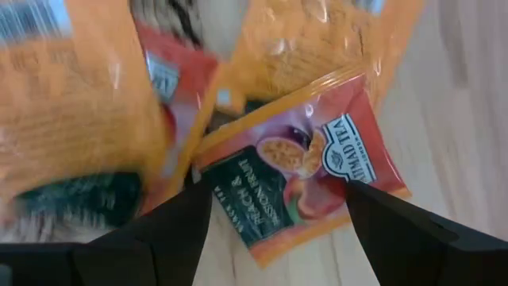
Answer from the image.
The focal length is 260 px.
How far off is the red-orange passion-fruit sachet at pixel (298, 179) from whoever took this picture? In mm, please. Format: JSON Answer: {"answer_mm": 107}
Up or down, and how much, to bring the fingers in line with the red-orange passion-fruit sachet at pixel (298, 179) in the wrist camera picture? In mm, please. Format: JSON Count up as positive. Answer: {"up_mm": 5}
